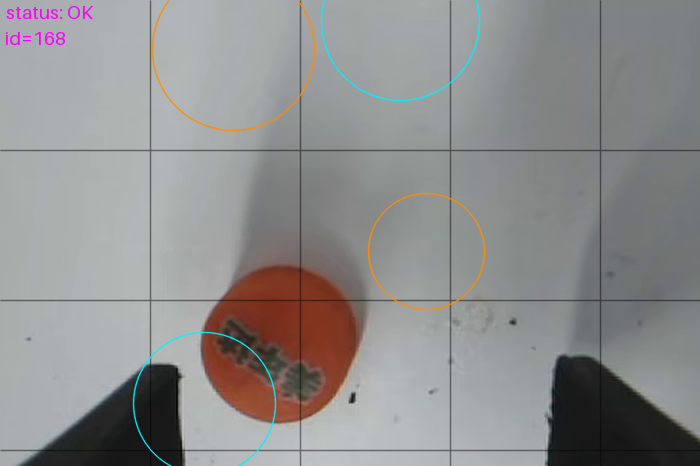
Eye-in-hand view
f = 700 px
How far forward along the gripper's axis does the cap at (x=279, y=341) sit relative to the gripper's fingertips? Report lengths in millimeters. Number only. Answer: 5
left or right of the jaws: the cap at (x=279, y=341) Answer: left
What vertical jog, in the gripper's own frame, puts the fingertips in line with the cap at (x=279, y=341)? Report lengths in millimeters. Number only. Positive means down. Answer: -12
